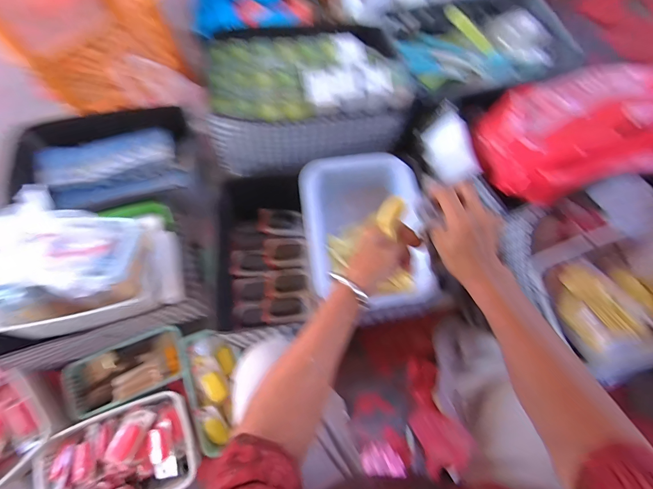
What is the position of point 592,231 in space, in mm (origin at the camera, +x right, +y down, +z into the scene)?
(530, -26, 633)

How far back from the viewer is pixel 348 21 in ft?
3.310

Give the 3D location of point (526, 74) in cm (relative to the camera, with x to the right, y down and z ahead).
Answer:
(54.7, -46.7, 87.0)

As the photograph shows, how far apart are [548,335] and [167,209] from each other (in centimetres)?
78.3

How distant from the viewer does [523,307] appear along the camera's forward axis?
35.8 centimetres

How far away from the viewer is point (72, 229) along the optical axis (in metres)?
0.564

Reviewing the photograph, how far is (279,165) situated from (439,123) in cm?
37.3

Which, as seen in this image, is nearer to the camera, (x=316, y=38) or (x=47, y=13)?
(x=316, y=38)

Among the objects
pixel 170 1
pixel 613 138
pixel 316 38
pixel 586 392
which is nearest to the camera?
pixel 586 392

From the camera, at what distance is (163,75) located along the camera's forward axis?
934 millimetres

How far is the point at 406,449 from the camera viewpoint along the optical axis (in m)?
0.748

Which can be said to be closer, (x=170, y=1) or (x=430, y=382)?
(x=430, y=382)

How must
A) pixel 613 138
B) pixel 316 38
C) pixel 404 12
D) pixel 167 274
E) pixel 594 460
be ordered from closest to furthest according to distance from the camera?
1. pixel 594 460
2. pixel 613 138
3. pixel 167 274
4. pixel 316 38
5. pixel 404 12

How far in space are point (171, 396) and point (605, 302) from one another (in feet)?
2.754

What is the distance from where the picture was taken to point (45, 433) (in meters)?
0.664

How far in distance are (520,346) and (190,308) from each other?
62.6 centimetres

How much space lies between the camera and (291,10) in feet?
3.193

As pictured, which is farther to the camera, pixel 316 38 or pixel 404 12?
pixel 404 12

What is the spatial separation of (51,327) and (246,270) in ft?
1.274

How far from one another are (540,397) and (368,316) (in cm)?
28.6

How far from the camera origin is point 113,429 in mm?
682

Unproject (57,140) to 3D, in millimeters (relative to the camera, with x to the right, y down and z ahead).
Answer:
(-722, -280, 853)

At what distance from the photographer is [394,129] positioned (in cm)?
69.5
